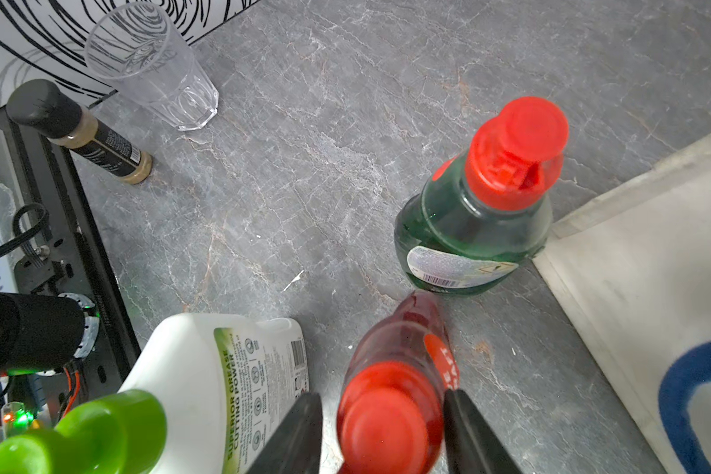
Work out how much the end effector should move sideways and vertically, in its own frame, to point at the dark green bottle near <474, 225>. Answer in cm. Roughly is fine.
Move the gripper 4 centimeters to the right and 4 centimeters up.
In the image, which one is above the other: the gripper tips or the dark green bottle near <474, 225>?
In the image, the dark green bottle near <474, 225> is above the gripper tips.
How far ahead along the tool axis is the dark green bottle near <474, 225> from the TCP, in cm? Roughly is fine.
5 centimeters forward.
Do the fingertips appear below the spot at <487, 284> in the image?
Yes.
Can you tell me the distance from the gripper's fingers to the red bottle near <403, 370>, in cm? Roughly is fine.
I estimate 2 centimeters.
